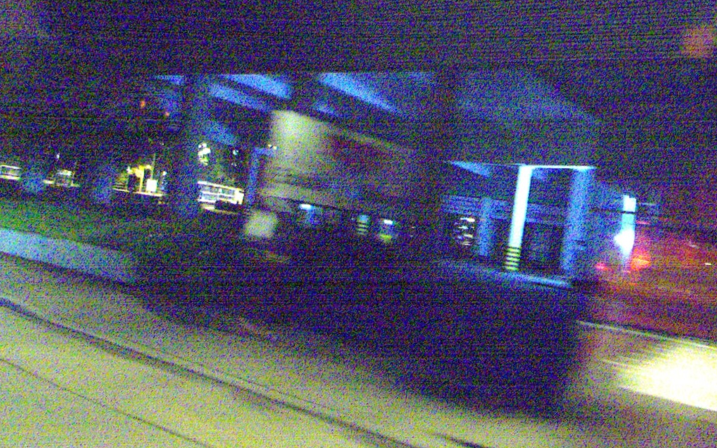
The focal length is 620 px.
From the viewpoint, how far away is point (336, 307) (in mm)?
10550

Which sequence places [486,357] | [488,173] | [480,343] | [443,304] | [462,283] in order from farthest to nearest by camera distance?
[488,173], [462,283], [443,304], [480,343], [486,357]

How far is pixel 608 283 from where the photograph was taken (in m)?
21.2

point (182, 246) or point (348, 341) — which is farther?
point (182, 246)

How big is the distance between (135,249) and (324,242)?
3.29 m

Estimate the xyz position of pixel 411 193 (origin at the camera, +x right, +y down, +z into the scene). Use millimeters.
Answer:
(1103, -605, 12865)

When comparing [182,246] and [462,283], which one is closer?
[182,246]

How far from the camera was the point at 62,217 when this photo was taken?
50.5ft

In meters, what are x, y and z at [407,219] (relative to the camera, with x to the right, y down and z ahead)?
(1.03, -0.09, 12.87)

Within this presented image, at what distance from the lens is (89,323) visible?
8280 millimetres

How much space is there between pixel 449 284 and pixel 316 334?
8.43 m

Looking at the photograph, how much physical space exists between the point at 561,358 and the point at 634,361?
121 cm

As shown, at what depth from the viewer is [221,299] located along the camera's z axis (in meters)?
10.5

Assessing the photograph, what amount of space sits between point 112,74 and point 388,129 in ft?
62.7

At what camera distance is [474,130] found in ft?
97.5

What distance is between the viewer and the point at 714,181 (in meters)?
19.3

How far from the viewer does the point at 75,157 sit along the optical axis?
1602cm

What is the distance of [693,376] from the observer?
7988 mm

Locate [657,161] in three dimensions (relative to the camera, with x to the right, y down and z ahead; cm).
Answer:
(1037, -210, 2053)

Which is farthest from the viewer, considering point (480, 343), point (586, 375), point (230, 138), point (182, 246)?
point (230, 138)

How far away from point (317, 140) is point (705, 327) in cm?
1019

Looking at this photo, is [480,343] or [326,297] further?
[326,297]

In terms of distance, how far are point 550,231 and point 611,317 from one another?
29143 mm
